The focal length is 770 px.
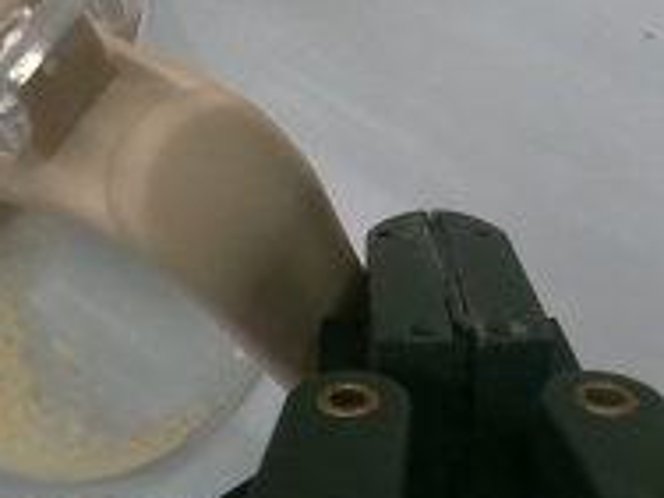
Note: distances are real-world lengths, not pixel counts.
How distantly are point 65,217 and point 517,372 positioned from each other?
4.4 centimetres

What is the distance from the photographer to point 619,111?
0.161 meters

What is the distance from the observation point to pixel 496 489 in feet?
0.246

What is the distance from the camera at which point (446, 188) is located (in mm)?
162

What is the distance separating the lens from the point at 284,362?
76 mm

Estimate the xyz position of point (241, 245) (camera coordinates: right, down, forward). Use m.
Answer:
(-0.007, 0.000, 0.063)

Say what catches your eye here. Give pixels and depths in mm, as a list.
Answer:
- little yellowish powder (47,407): 159 mm

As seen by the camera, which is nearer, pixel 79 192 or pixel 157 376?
pixel 79 192

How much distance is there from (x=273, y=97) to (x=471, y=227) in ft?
0.330

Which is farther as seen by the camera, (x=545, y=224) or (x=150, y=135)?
(x=545, y=224)

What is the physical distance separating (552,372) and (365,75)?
4.75 inches

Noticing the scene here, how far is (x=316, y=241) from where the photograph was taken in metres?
0.072

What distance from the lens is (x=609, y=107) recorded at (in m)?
0.162

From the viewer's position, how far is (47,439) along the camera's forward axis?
0.156 metres

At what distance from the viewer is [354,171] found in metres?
0.169

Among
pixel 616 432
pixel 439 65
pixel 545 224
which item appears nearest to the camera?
pixel 616 432

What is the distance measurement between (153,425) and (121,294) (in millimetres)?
31

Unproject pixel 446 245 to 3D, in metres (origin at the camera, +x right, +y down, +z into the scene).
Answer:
(0.014, 0.000, 0.091)
